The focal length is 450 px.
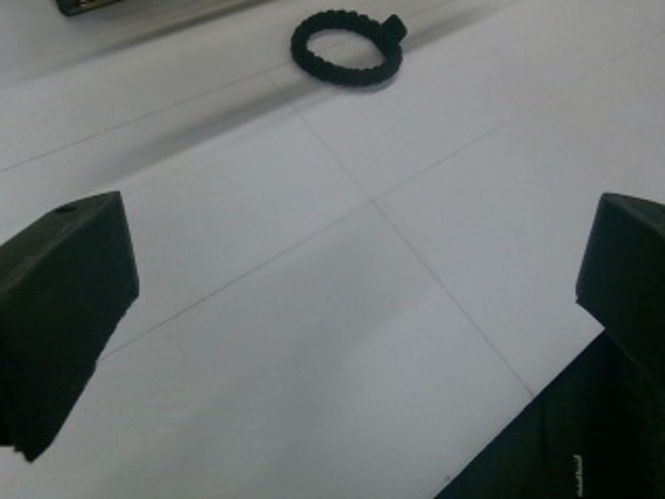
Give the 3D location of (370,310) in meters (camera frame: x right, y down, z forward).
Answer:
(0.015, 0.025, 0.181)

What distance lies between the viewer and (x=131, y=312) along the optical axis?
16.4 cm

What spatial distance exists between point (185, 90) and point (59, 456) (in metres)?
0.16

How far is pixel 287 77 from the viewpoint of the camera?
233mm

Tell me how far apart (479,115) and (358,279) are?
0.12 metres

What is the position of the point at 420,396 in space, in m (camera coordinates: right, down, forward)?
(0.033, 0.055, 0.169)

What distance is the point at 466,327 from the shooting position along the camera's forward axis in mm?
186

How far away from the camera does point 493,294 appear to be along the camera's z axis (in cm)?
19.6

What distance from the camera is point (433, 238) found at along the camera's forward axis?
8.00 inches

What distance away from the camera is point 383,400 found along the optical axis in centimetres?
16.6

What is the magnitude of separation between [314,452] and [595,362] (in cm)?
14.0

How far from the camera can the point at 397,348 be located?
0.579 feet

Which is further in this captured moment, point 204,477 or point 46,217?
point 204,477

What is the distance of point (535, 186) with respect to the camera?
0.753 feet

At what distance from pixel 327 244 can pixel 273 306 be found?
0.04 meters

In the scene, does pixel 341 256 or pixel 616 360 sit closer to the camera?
pixel 341 256
